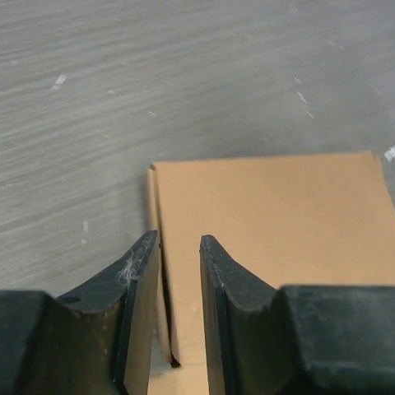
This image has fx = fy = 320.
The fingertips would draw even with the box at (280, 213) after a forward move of 10.7 centimeters.
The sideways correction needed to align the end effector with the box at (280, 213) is 9.9 centimeters right.
